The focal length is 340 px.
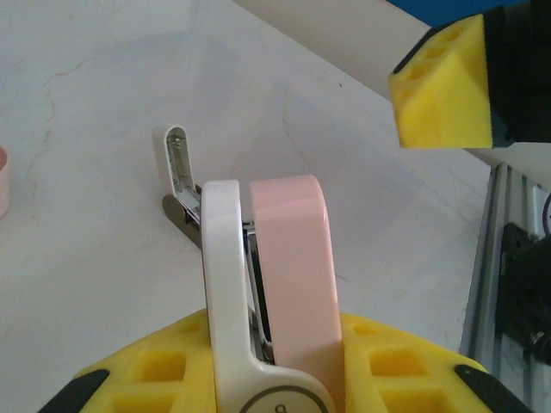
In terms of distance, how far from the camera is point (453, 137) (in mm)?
141

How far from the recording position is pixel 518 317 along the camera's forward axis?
33.8 cm

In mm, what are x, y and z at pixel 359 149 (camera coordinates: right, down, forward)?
(115, -78, 467)

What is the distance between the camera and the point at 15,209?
0.24 m

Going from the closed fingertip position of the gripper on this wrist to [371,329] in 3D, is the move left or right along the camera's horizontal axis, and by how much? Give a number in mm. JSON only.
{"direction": "right", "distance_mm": 21}

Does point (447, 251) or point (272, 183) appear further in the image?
point (447, 251)

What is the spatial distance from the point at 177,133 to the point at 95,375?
21.2cm

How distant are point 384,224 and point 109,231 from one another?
0.896 feet

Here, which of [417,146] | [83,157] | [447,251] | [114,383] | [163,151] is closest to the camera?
[114,383]

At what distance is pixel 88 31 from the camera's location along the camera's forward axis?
430mm

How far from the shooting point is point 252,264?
0.07 meters

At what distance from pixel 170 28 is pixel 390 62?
1.320 feet

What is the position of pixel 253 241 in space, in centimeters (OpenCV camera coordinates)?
(-0.5, 0.7, 7.0)

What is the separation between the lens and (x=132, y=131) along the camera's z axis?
334mm

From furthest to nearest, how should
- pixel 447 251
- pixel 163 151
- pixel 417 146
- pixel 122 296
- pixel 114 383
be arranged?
pixel 447 251
pixel 163 151
pixel 122 296
pixel 417 146
pixel 114 383

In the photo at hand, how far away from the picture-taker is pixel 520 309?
34.6cm

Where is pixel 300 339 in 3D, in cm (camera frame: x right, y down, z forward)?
(0.5, 2.8, 7.0)

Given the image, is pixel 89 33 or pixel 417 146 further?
pixel 89 33

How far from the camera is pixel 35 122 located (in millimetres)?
298

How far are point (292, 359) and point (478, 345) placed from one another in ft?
1.02

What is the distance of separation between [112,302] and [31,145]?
0.530ft

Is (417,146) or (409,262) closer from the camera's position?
(417,146)

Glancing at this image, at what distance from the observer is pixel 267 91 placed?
48.7 cm

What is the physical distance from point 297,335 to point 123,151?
11.53 inches

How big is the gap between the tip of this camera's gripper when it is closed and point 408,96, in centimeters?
9.7

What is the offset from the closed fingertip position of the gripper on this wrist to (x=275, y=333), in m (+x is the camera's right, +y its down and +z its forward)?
(-0.002, -0.009, -0.025)

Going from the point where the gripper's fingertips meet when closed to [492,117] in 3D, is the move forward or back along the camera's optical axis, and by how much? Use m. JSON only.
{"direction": "forward", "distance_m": 0.058}
